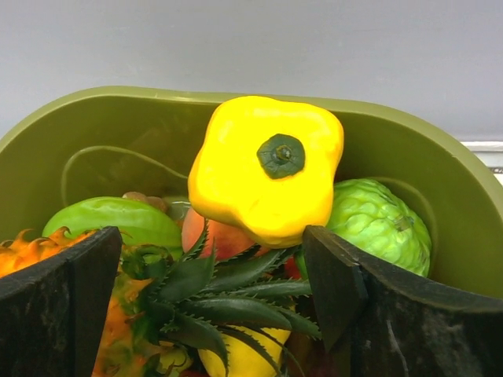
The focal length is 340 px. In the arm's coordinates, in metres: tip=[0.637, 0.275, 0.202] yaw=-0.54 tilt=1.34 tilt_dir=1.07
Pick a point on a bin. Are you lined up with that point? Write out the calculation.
Bin: at (471, 231)
Going straight down, the gripper lands at: (227, 257)
Error right in the picture ≈ 0.117 m
Error up in the picture ≈ 0.001 m
Picture right, in the arm's axes = (cos(yaw), sin(yaw)) = (cos(-0.54), sin(-0.54)) = (0.858, -0.514)
Picture up, in the arm's axes = (-sin(yaw), cos(yaw)) = (0.514, 0.858)
Move = error right × picture right + error up × picture up = 0.117 × (0.858, -0.514) + 0.001 × (0.514, 0.858) = (0.101, -0.059) m
Goal = tip + move = (0.637, 0.275) + (0.101, -0.059) = (0.738, 0.216) m
Distance to move = √(0.101² + (-0.059)²) = 0.117 m
Lined up (within 0.02 m)? 0.117 ≥ 0.02, so no
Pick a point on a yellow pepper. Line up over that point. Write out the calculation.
Yellow pepper: at (261, 176)
Going straight down, the gripper lands at: (227, 257)
Error right in the picture ≈ 0.022 m
Error up in the picture ≈ 0.023 m
Picture right, in the arm's axes = (cos(yaw), sin(yaw)) = (cos(-0.54), sin(-0.54)) = (0.858, -0.514)
Picture up, in the arm's axes = (-sin(yaw), cos(yaw)) = (0.514, 0.858)
Move = error right × picture right + error up × picture up = 0.022 × (0.858, -0.514) + 0.023 × (0.514, 0.858) = (0.031, 0.008) m
Goal = tip + move = (0.637, 0.275) + (0.031, 0.008) = (0.668, 0.283) m
Distance to move = √(0.031² + 0.008²) = 0.032 m
Lined up before moving (within 0.02 m)? 0.032 ≥ 0.02, so no
